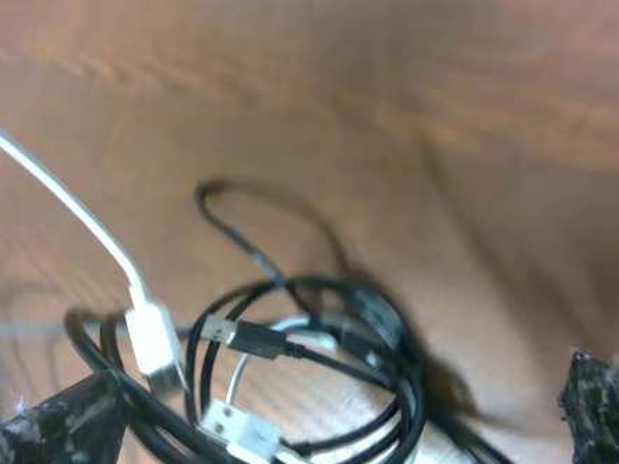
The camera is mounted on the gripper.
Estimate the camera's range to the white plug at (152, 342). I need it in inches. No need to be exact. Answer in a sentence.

The camera is 4 in from the white plug at (152, 342).

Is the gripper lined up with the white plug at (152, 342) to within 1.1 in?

No

